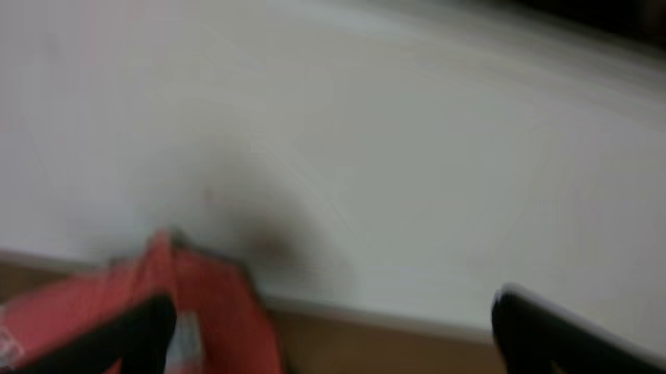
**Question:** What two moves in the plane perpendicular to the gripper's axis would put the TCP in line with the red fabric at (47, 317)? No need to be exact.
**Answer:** The gripper should go 18 centimeters left and 9 centimeters down.

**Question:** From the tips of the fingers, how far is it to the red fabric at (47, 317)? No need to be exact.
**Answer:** About 22 centimeters from the red fabric.

